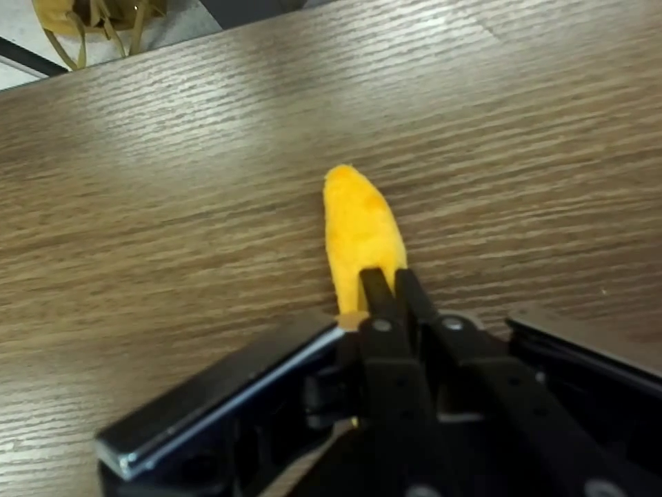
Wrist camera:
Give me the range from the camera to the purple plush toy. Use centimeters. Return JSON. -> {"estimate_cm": null}
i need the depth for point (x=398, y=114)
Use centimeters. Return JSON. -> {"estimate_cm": 19.1}
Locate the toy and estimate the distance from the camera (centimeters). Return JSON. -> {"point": [357, 221], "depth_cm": 17.8}
